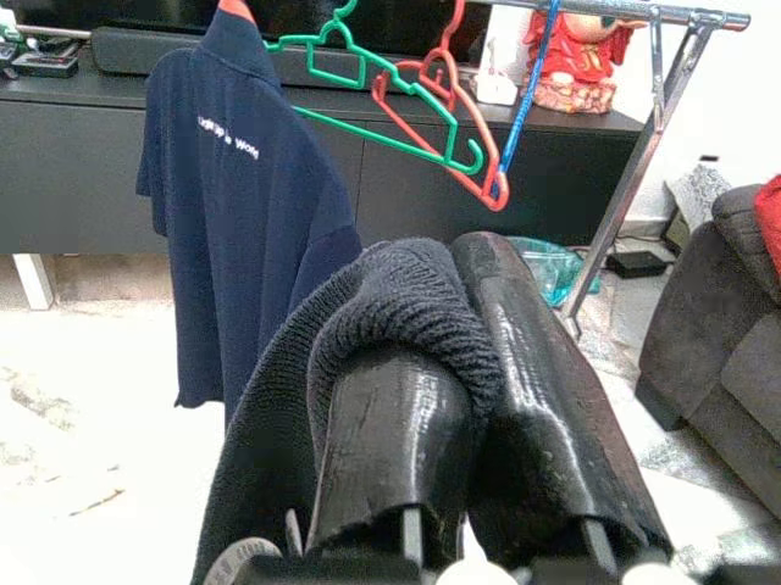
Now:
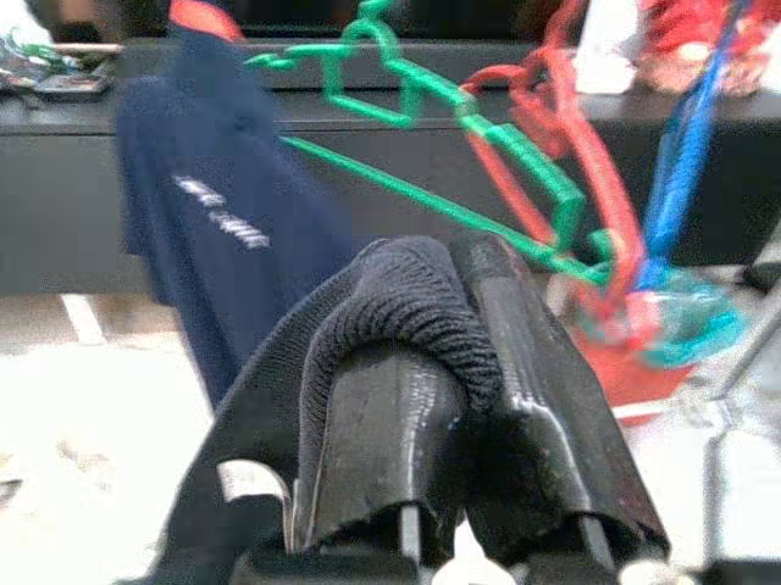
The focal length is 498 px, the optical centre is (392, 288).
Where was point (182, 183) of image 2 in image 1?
[203, 122]
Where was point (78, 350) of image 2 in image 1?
[28, 316]
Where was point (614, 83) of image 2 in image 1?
[504, 97]
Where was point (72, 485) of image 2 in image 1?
[35, 424]
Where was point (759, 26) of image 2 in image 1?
[609, 63]
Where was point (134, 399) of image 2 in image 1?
[89, 354]
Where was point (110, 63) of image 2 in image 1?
[79, 47]
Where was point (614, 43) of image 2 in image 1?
[501, 67]
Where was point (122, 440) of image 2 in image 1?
[80, 387]
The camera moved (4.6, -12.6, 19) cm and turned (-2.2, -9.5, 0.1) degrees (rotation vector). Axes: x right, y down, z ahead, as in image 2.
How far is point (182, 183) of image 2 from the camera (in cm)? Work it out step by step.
Match in image 1: (203, 122)
Lens distortion: small
Without the rotation = (203, 122) rotated by (2.2, 9.5, -0.1) degrees = (291, 109)
Parallax in x = 291 - 182 = 109 px
Pixels from centre = 291 - 392 = -101 px
Depth = (focal length · move right - pixels from centre · move ahead) / parallax = (498 · 4.6 - (-101) · 19) / 109 = (2290.8 - (-1919)) / 109 = 4209.8 / 109 = 38.6 cm
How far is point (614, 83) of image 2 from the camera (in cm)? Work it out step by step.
Match in image 1: (504, 97)
Lens distortion: small
Without the rotation = (504, 97) rotated by (2.2, 9.5, -0.1) degrees = (597, 63)
Parallax in y = 63 - 83 = -20 px
Pixels from centre = 63 - 288 = -225 px
Depth = (focal length · move down - pixels from centre · move ahead) / parallax = (498 · (-12.6) - (-225) · 19) / (-20) = (-6274.8 - (-4275)) / (-20) = -1999.8 / (-20) = 100.0 cm
